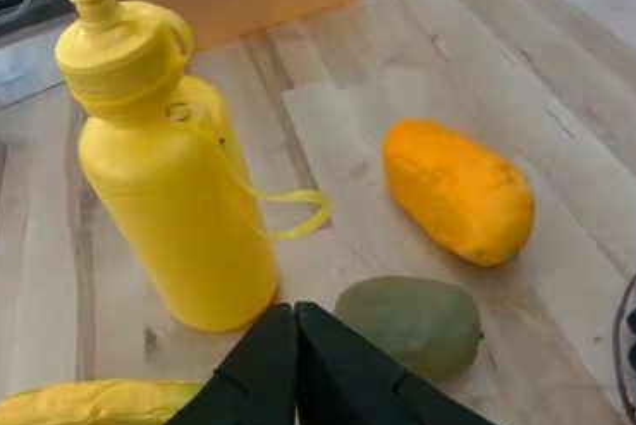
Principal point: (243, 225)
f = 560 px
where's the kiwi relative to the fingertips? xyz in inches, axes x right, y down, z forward (2.6, 1.0, 5.7)
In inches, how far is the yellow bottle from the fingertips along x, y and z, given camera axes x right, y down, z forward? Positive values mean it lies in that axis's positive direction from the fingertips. (-1.7, -1.4, 4.9)
